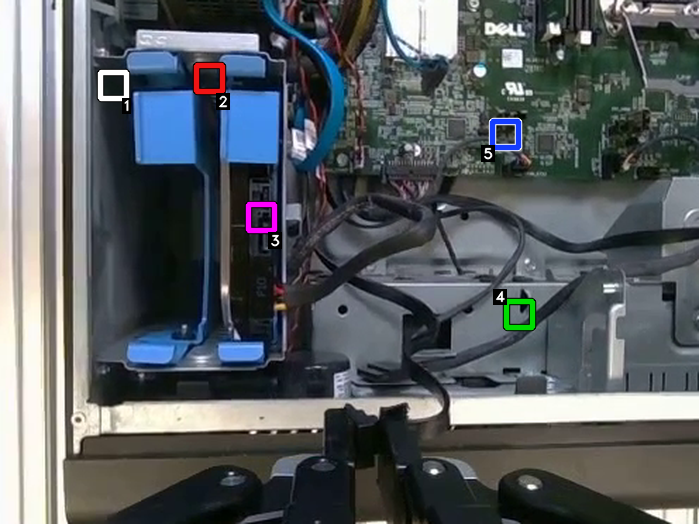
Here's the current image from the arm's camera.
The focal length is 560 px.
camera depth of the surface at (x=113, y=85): 21 centimetres.
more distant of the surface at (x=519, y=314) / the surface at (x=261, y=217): The surface at (x=519, y=314).
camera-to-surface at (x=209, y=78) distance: 21 centimetres.
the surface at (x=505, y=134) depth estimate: 35 centimetres.
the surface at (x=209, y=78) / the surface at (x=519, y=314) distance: 18 centimetres.
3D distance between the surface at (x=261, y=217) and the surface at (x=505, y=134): 21 centimetres.
